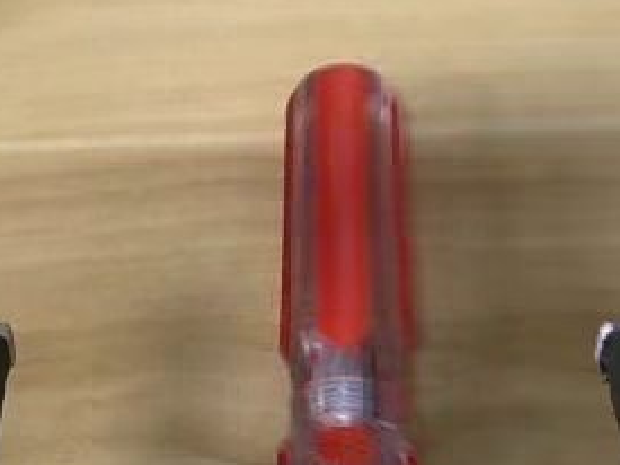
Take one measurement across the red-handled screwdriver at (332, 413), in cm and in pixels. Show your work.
Actual size ~ 1.8 cm
Edges: (291, 413), (409, 413)
Size in the image = 409 - 291 = 118 px
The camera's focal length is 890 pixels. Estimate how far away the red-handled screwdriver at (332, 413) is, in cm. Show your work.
Depth = focal length * actual size / size in the image = 890 * 1.8 / 118 = 13.6 cm
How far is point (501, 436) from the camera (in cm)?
14.2
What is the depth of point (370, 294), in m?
0.14
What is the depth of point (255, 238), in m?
0.17
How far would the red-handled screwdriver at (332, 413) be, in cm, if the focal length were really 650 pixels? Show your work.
Depth = focal length * actual size / size in the image = 650 * 1.8 / 118 = 9.9 cm
